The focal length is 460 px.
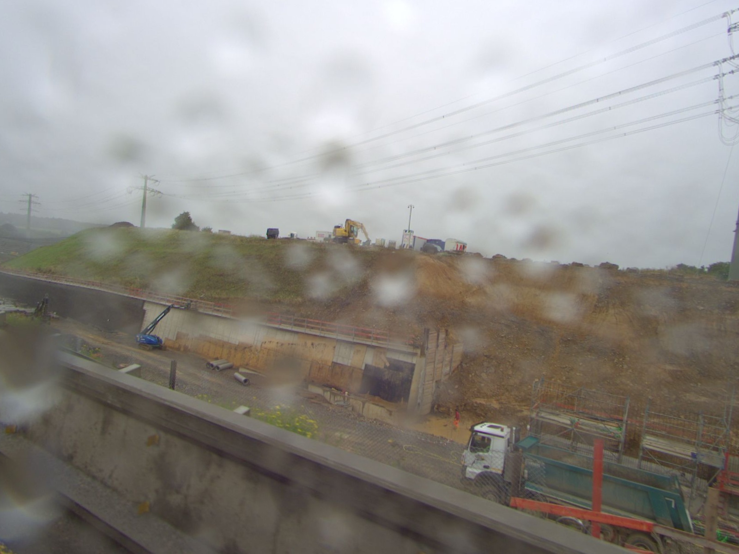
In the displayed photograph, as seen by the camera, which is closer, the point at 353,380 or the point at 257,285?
the point at 353,380

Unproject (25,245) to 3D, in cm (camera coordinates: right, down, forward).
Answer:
(-927, -83, 1182)

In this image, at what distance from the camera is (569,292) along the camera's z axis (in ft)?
177

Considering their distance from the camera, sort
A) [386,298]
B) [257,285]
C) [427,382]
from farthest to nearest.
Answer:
1. [257,285]
2. [386,298]
3. [427,382]

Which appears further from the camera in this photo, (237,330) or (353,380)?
(237,330)

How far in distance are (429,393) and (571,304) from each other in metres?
21.6

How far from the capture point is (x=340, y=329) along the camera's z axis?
43.0 meters

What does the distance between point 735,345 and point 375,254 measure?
3846 centimetres

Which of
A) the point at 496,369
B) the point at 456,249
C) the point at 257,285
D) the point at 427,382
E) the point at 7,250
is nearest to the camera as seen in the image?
the point at 7,250

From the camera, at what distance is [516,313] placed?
5354 centimetres

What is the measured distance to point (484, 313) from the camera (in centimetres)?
5222

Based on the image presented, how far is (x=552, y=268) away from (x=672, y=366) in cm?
1732

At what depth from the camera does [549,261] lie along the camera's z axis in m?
59.8

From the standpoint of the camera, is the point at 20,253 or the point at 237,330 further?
the point at 237,330

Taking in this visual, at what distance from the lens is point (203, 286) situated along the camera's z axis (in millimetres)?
65527

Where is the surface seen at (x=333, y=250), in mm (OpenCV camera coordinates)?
(-5133, -3597, 64468)

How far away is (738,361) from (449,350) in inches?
1048

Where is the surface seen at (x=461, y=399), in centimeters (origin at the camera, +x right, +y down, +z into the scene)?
(851, 1088, 4242)

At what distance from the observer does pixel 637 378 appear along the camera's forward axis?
139ft

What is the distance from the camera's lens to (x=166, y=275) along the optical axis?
73594mm

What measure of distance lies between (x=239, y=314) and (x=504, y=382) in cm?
3175

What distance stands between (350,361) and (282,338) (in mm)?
9301

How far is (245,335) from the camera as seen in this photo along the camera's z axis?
50822mm
